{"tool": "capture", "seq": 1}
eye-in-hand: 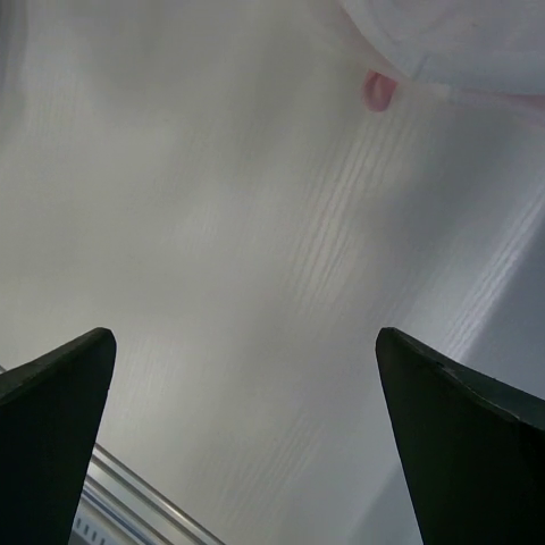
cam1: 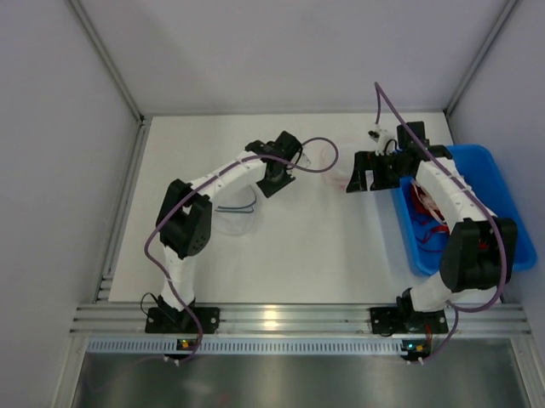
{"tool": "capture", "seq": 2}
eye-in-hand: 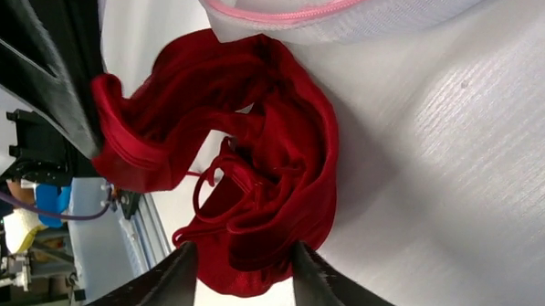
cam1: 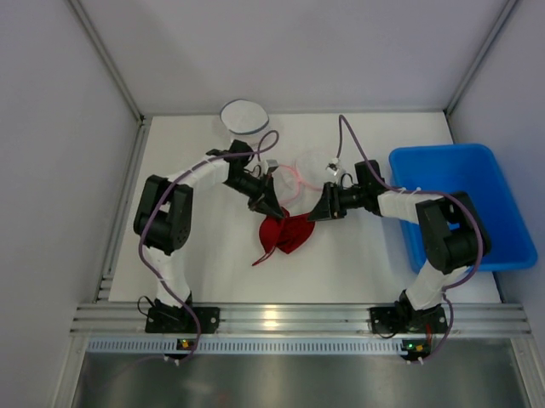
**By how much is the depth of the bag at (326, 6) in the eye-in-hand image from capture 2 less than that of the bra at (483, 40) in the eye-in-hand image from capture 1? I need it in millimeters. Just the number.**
27

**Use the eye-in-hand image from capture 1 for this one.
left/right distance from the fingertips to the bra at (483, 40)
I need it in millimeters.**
86 to the right

